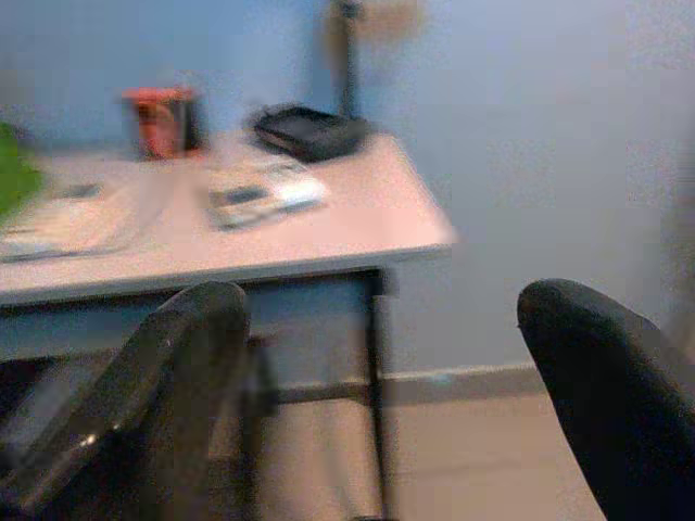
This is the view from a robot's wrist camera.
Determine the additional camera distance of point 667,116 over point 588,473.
710 millimetres
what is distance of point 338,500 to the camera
830 millimetres
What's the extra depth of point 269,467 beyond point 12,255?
520 millimetres
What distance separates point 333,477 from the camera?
865 millimetres
